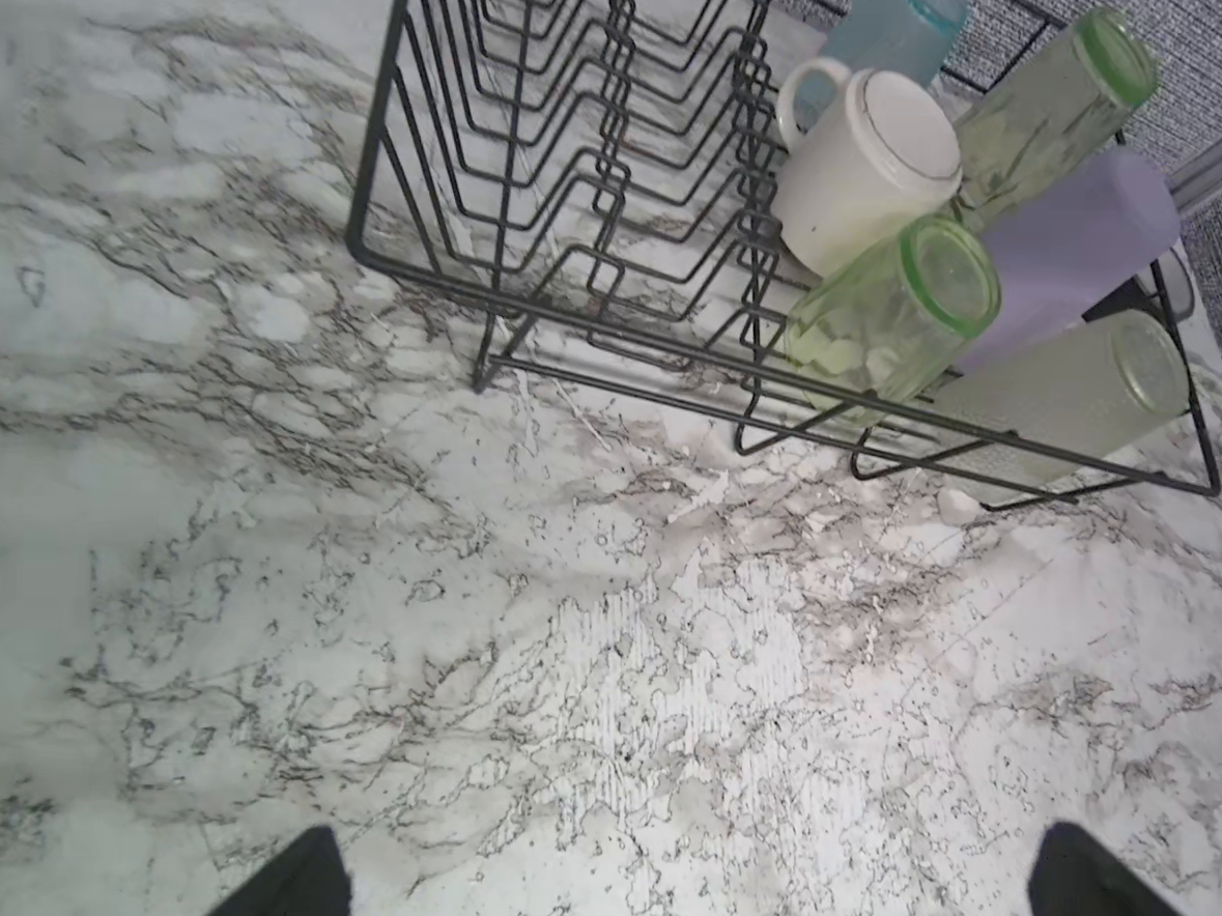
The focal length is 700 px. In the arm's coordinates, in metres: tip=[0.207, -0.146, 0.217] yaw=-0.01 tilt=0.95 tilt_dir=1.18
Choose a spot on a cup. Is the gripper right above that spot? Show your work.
Cup: at (877, 168)
Going straight down, the gripper lands at: (423, 806)
Offset right in the picture ≈ 0.166 m
Offset up in the picture ≈ 0.275 m
Picture right, in the arm's axes = (cos(yaw), sin(yaw)) = (cos(-0.01), sin(-0.01)) = (1.000, -0.010)
Picture up, in the arm's axes = (-sin(yaw), cos(yaw)) = (0.010, 1.000)
Move = offset right · picture right + offset up · picture up = 0.166 · (1.000, -0.010) + 0.275 · (0.010, 1.000) = (0.169, 0.273) m
Goal = tip + move = (0.207, -0.146) + (0.169, 0.273) = (0.376, 0.127) m
Distance to move = √(0.169² + 0.273²) = 0.321 m
Lined up (within 0.02 m)? 0.321 ≥ 0.02, so no
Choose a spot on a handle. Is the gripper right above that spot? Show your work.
Handle: at (822, 64)
Going straight down, the gripper lands at: (423, 806)
Offset right in the picture ≈ 0.156 m
Offset up in the picture ≈ 0.360 m
Picture right, in the arm's axes = (cos(yaw), sin(yaw)) = (cos(-0.01), sin(-0.01)) = (1.000, -0.010)
Picture up, in the arm's axes = (-sin(yaw), cos(yaw)) = (0.010, 1.000)
Move = offset right · picture right + offset up · picture up = 0.156 · (1.000, -0.010) + 0.360 · (0.010, 1.000) = (0.160, 0.358) m
Goal = tip + move = (0.207, -0.146) + (0.160, 0.358) = (0.367, 0.212) m
Distance to move = √(0.160² + 0.358²) = 0.392 m
Lined up (within 0.02 m)? 0.392 ≥ 0.02, so no
